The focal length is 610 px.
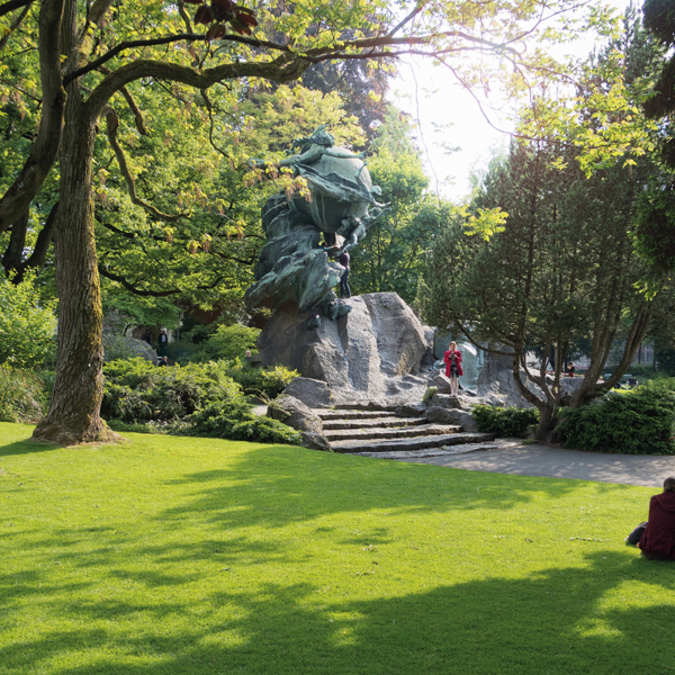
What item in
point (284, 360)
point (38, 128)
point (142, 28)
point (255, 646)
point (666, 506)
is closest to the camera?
point (255, 646)

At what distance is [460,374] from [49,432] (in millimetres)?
12279

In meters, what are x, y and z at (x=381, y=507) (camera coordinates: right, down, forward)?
(0.56, 2.14, 7.61)

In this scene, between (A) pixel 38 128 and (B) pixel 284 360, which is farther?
(B) pixel 284 360

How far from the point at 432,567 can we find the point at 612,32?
851cm

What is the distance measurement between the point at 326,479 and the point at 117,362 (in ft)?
26.6

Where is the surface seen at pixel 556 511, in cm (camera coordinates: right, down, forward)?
(282, 225, 782)

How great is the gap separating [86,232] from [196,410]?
522 centimetres

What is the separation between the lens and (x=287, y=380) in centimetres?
1741

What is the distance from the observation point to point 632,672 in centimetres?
363

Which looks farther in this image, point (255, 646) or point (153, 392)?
point (153, 392)

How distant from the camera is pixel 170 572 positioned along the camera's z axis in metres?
4.95

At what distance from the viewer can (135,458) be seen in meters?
9.98

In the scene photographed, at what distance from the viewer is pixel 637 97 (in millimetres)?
7039

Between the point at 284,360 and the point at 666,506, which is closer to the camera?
the point at 666,506

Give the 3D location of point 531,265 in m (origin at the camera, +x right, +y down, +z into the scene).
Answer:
(4.73, -1.77, 14.79)

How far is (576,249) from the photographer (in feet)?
48.1

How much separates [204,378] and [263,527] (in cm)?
901

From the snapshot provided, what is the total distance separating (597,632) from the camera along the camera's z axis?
4.15m

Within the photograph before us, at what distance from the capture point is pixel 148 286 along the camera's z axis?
77.0 feet

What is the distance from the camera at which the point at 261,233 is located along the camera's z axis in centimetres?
2522

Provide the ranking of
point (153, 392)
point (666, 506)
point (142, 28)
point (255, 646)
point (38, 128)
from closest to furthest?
1. point (255, 646)
2. point (666, 506)
3. point (38, 128)
4. point (142, 28)
5. point (153, 392)

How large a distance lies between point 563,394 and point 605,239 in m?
4.36
